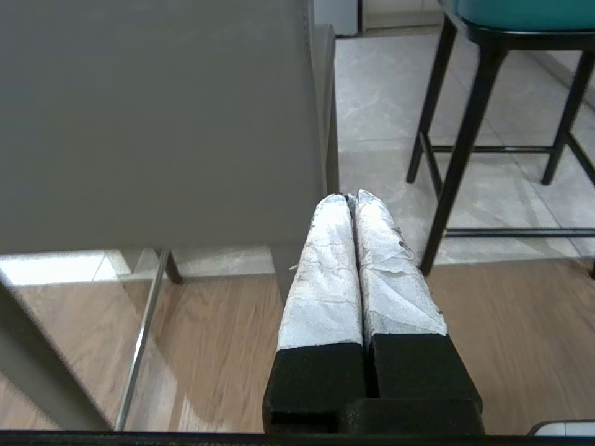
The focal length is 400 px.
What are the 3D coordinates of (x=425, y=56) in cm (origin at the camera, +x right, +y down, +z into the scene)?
(62.7, -81.4, 195.1)

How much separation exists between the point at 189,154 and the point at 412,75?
1.773 meters

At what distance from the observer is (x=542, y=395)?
0.716 meters

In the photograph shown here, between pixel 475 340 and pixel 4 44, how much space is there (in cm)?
85.9

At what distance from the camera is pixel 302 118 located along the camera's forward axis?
0.231 m

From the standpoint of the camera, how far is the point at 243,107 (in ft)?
0.743

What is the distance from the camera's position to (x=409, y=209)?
1130 millimetres

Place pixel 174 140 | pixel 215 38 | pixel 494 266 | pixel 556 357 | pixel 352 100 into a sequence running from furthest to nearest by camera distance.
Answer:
1. pixel 352 100
2. pixel 494 266
3. pixel 556 357
4. pixel 174 140
5. pixel 215 38

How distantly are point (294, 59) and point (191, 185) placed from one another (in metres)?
0.109

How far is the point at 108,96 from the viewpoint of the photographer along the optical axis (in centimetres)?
22.6

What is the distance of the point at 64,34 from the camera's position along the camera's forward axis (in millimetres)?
203

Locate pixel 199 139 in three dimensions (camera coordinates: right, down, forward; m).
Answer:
(-0.058, -0.049, 0.242)

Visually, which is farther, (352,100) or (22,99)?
(352,100)

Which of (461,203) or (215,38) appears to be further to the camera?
(461,203)

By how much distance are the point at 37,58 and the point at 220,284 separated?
0.803m

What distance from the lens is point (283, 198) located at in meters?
0.273

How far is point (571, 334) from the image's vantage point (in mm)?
797

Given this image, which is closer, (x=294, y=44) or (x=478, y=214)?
(x=294, y=44)

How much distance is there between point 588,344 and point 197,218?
85.3cm

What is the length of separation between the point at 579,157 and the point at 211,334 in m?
0.954

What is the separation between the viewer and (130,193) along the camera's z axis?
0.905ft

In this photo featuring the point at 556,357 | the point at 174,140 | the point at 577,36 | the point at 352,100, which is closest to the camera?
the point at 174,140

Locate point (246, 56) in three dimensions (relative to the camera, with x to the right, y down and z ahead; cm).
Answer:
(-2.5, -8.5, 20.6)
